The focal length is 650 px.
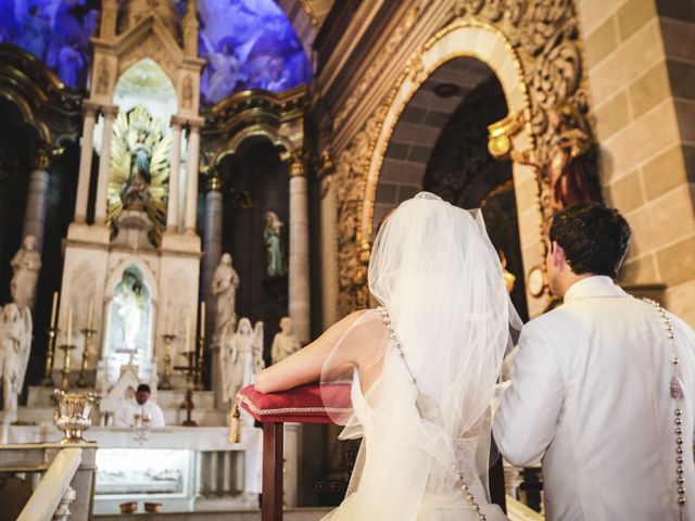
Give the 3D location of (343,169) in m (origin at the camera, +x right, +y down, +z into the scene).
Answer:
(-0.06, -1.48, 10.64)

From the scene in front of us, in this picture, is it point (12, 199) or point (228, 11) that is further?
point (228, 11)

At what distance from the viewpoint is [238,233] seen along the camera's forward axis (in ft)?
41.9

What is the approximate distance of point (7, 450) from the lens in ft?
13.5

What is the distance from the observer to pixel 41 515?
3.19 metres

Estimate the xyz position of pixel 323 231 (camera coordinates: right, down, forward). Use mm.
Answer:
(-416, -490, 11133)

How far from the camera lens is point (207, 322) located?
11164 millimetres

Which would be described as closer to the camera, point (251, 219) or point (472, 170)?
point (472, 170)

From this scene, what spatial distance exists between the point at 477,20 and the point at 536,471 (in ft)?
15.0

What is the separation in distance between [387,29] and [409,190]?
229 cm

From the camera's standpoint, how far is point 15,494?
4109mm

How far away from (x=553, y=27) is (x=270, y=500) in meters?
4.88

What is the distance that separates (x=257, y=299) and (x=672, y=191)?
896 cm

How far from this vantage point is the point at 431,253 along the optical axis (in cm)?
215

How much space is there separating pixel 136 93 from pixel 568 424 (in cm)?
1125

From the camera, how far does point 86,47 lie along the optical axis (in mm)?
12539

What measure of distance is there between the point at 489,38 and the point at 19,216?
8.81 m

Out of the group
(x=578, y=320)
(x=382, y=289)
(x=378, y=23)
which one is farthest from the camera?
(x=378, y=23)

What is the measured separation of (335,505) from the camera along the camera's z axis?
8.52 m

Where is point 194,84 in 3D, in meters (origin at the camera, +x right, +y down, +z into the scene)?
(-2.64, -3.05, 11.31)

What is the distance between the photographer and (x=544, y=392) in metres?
1.77

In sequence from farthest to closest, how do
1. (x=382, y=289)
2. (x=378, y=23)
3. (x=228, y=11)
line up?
(x=228, y=11) → (x=378, y=23) → (x=382, y=289)
